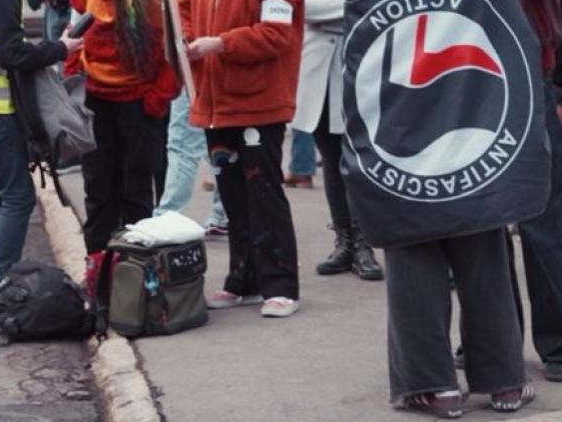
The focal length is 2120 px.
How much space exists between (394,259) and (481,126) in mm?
565

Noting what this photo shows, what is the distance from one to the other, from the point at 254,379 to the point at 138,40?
206cm

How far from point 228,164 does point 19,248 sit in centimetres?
105

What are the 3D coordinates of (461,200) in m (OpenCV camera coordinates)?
(0.62, -0.04, 7.36)

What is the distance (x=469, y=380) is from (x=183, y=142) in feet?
12.6

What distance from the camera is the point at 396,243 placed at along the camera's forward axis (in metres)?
7.43

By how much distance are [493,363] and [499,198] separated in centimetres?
63

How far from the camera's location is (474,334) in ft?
24.9

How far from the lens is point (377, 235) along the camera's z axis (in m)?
7.45

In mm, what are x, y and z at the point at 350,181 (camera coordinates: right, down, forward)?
(247, -105, 7522)

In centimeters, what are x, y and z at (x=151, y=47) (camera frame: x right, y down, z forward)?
(-59, -74, 958)

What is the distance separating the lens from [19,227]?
376 inches

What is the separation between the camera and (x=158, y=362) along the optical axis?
849cm

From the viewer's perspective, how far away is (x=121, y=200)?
9.95m

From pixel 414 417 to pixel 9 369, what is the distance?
199 centimetres

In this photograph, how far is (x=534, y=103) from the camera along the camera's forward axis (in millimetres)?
7485

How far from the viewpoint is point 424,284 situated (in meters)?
7.50

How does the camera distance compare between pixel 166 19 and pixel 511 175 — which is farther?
pixel 166 19

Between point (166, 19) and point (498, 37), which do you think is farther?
point (166, 19)

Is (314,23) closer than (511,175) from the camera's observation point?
No

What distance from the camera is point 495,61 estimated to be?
7.41 meters
